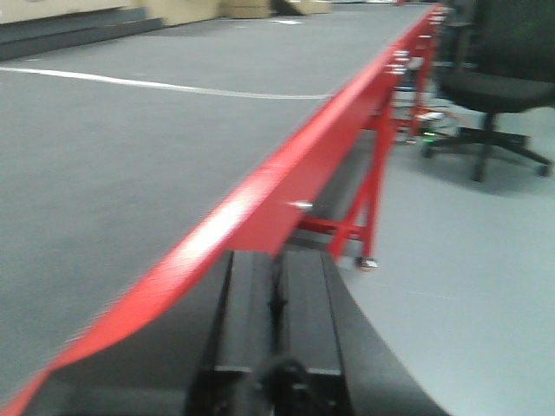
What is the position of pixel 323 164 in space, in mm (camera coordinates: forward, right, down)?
(627, 84, -34)

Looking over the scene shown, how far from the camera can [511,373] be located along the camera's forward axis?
1194 mm

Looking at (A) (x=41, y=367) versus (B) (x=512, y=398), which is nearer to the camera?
(A) (x=41, y=367)

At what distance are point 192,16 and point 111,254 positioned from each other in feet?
5.758

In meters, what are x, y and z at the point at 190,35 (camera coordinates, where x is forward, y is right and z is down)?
(1.573, -0.278, -0.557)

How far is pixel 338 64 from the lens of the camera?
3.399 ft

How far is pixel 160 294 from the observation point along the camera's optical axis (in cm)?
29.4

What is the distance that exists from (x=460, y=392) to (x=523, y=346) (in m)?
0.292

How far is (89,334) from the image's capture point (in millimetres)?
267

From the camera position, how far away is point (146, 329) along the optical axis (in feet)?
0.265

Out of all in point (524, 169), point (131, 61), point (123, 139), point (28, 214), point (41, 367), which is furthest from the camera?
point (524, 169)

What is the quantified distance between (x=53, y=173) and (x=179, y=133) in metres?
0.174

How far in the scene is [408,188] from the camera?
2.200 metres

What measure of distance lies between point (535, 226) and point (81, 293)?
2.027 m

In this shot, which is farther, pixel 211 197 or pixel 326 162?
pixel 326 162

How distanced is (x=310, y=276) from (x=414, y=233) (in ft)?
6.055

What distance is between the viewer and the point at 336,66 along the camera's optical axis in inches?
39.92

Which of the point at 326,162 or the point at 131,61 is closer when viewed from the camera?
the point at 326,162

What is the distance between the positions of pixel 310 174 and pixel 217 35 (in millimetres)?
1168

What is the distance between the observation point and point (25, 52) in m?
1.173

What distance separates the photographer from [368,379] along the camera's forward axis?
0.229 ft

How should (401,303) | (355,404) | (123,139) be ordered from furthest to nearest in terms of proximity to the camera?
1. (401,303)
2. (123,139)
3. (355,404)

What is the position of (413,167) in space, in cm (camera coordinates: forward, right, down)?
(243.1, 83.1, -11.0)
